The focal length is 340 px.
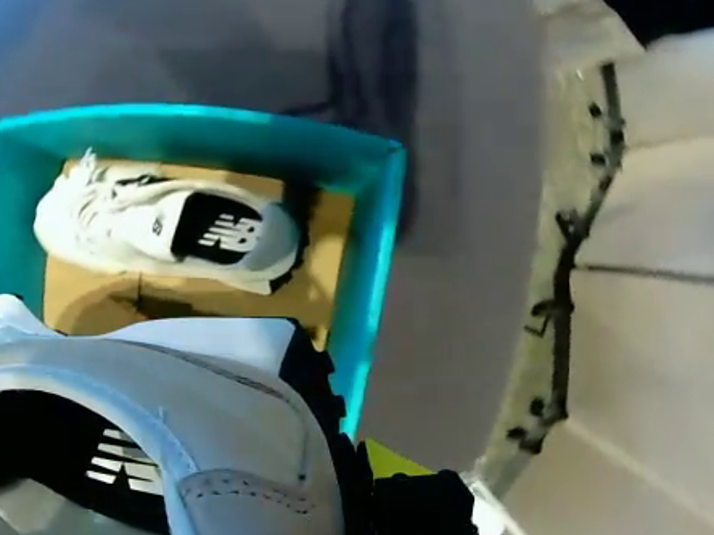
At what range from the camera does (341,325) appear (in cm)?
28.9

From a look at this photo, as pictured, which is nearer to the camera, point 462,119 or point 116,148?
point 116,148

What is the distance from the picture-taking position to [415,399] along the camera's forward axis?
1.223 feet

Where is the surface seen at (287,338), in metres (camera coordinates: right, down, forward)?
(-0.025, 0.025, 0.117)

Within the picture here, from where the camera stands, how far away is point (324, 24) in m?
0.344

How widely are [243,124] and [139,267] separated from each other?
13.5 centimetres

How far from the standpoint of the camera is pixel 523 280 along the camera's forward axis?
1.300 feet

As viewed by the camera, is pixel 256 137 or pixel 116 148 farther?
pixel 116 148

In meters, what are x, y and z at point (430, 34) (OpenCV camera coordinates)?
(0.101, -0.314, 0.369)

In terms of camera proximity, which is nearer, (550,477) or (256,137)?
(256,137)

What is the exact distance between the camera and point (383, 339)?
363mm

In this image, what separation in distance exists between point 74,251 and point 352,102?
0.323 metres

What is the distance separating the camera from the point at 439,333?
1.232ft

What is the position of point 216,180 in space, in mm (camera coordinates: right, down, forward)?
(-142, -93, 321)

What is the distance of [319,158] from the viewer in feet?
0.841

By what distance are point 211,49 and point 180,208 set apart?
24.9 centimetres

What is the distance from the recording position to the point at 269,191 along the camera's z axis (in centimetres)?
33.1

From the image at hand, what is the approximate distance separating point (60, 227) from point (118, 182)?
0.072m

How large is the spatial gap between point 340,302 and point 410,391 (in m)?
0.146

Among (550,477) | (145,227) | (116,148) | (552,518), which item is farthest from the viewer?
(550,477)

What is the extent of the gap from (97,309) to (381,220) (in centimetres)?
32.0

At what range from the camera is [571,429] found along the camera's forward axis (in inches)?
44.09

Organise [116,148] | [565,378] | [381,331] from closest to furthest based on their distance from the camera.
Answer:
[116,148]
[381,331]
[565,378]
